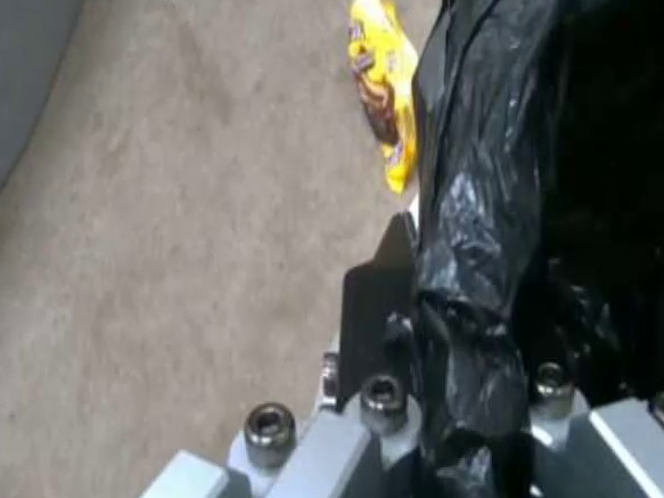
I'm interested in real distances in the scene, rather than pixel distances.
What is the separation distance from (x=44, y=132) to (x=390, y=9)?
0.412 metres

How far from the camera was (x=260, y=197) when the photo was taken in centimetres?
56.8

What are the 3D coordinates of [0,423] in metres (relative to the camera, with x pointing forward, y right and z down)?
(0.496, -0.291, 0.115)

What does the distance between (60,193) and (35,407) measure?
0.627ft

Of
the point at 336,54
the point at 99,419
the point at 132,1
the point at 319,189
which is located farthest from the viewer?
the point at 132,1

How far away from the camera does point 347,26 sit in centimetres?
66.8

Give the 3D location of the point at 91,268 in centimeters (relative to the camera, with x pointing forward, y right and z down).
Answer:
(55.9, -23.7, 1.5)

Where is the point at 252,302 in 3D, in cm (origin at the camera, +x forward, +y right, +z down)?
(51.2, -7.2, 3.7)

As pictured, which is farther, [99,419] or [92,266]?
[92,266]

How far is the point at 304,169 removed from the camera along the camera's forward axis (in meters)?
0.576

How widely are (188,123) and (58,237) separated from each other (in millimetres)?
162

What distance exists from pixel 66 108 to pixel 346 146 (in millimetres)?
347

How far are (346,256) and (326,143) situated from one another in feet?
0.369

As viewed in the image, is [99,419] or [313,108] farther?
[313,108]

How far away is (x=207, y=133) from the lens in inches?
24.43

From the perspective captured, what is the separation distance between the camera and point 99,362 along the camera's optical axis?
50.9 centimetres

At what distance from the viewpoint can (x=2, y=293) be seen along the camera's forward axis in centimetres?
56.3

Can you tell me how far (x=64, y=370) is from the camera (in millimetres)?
511

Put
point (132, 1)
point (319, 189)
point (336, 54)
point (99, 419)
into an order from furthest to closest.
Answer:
1. point (132, 1)
2. point (336, 54)
3. point (319, 189)
4. point (99, 419)

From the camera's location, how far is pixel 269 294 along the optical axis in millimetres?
513

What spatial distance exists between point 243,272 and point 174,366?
0.089 meters

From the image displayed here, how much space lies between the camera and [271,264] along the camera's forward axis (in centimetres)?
52.9

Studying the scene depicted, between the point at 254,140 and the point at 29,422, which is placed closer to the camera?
the point at 29,422
